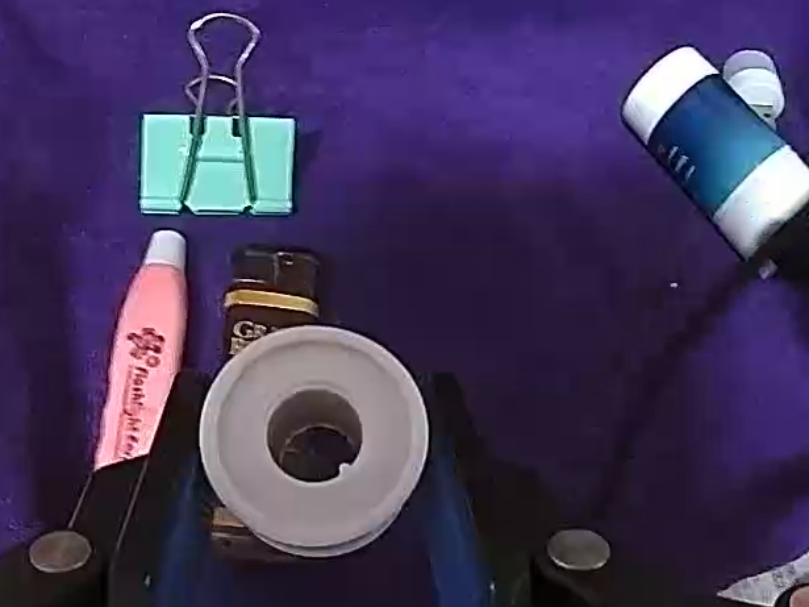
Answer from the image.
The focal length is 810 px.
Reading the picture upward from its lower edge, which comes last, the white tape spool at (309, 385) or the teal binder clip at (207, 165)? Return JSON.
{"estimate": "the teal binder clip"}
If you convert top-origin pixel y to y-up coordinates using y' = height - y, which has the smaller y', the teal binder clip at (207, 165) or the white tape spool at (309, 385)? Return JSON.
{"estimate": "the white tape spool"}
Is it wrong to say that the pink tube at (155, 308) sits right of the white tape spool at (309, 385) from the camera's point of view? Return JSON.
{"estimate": "yes"}
